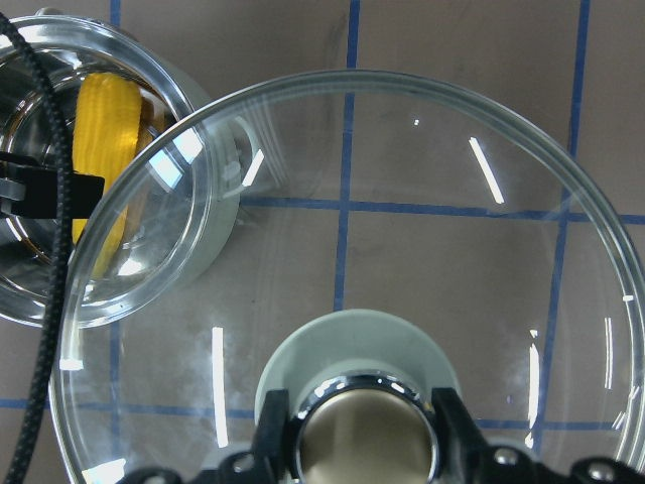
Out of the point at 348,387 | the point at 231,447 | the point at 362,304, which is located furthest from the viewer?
the point at 362,304

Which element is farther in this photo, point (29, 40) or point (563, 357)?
point (563, 357)

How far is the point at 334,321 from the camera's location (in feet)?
0.505

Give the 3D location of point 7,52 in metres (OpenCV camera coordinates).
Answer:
(-0.250, -0.145, 0.359)

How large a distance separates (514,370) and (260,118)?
44.2 cm

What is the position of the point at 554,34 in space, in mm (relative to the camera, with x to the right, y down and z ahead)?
(233, -210, 477)

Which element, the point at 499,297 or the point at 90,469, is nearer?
the point at 90,469

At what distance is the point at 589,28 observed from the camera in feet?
1.565

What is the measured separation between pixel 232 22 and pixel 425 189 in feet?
0.855

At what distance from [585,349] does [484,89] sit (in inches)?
11.90

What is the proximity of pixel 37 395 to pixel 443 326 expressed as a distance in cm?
40.7

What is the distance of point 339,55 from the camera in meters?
0.478

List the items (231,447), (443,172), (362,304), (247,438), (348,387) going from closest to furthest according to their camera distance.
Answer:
(348,387) < (231,447) < (247,438) < (443,172) < (362,304)

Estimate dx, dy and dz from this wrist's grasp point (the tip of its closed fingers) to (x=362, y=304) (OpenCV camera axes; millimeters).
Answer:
(26, 11, 345)

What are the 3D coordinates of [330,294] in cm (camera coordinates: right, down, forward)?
(0.1, 5.9, 49.4)

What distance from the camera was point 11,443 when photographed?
0.520 m

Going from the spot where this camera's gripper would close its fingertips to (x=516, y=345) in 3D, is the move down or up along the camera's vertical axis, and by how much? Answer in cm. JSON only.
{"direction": "down", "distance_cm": 5.7}

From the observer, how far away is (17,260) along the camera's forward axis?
1.381 ft

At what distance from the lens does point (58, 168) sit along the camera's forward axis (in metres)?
0.245

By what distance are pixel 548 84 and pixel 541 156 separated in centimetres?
35.6

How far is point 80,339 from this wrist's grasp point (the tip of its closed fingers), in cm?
12.1

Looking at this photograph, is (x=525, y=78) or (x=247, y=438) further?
(x=525, y=78)

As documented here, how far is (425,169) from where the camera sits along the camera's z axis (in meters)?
0.474

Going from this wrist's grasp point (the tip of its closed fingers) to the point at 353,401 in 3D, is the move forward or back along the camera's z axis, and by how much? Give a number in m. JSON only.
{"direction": "back", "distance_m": 0.030}

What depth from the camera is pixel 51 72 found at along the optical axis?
39.9 cm

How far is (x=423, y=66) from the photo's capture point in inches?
18.90

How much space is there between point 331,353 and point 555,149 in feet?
0.382
